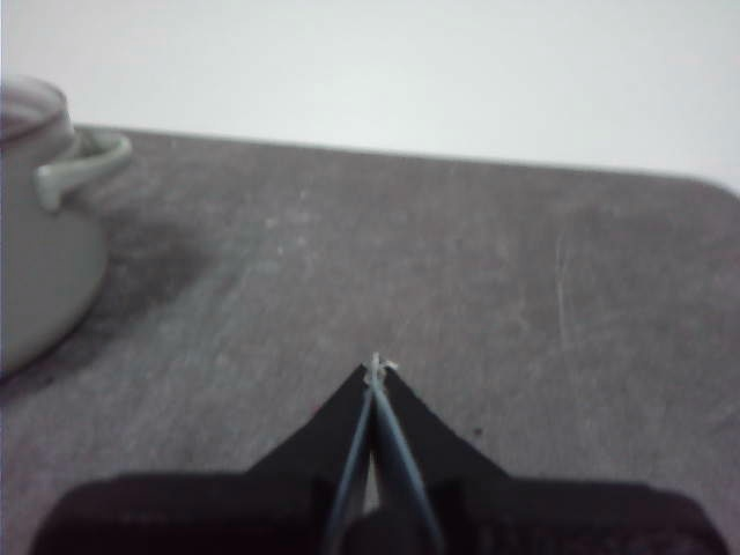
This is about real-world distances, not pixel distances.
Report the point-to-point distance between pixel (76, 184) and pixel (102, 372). 11.3 cm
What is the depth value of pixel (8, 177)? 25.6 cm
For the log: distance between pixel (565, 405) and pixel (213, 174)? 47.3 cm
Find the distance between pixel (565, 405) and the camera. 31.6 cm
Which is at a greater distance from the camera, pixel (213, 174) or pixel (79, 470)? pixel (213, 174)
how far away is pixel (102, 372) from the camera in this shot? 31.5 cm
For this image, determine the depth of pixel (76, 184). 28.1 cm
